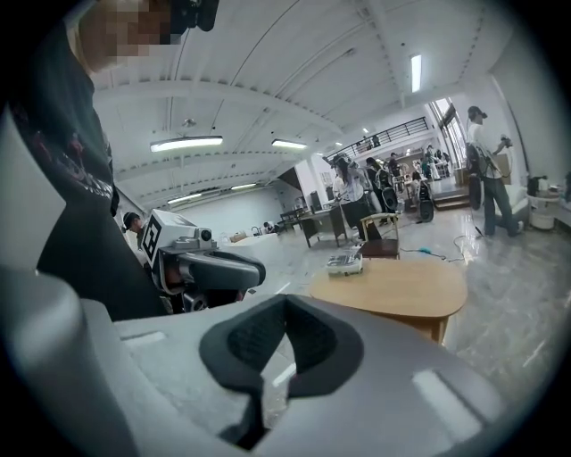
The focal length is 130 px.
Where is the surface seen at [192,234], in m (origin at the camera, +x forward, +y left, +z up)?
(0.200, 0.158, -0.012)

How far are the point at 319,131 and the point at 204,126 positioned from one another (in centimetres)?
309.8

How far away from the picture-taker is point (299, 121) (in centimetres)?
276.7

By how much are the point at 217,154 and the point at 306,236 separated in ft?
10.136

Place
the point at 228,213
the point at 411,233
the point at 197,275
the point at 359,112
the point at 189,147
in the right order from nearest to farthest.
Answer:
1. the point at 197,275
2. the point at 411,233
3. the point at 189,147
4. the point at 359,112
5. the point at 228,213

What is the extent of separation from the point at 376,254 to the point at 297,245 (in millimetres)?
2641

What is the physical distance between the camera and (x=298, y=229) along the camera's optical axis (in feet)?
17.393

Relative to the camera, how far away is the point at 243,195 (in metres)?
5.208

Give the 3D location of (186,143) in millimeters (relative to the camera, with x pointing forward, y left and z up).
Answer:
(1645, 1597, 1332)

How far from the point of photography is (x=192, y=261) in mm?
156

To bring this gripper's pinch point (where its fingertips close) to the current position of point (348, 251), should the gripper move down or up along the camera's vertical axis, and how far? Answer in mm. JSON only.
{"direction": "down", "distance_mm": 391}

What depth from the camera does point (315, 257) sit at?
2.581 metres

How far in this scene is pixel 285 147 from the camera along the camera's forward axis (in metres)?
4.052

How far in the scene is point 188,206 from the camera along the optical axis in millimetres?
4421

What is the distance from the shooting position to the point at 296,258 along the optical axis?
2.878 metres

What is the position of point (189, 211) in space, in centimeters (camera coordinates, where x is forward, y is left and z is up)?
(443.8, 365.6, 59.9)

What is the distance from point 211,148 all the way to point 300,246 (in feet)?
10.838

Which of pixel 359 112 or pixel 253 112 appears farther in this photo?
pixel 359 112

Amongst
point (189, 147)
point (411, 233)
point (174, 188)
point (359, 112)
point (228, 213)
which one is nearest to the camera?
point (411, 233)

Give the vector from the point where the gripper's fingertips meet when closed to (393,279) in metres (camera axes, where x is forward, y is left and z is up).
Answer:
(0.571, -0.674, -0.276)

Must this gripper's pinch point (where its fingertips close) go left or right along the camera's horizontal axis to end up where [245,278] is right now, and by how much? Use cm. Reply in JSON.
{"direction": "left", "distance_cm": 4.1}

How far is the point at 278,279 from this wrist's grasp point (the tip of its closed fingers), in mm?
2273

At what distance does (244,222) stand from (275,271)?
3220 mm

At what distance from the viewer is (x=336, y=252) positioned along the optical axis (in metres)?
2.469

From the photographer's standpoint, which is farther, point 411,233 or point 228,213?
point 228,213

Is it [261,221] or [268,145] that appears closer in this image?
[268,145]

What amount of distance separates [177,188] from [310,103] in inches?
182.82
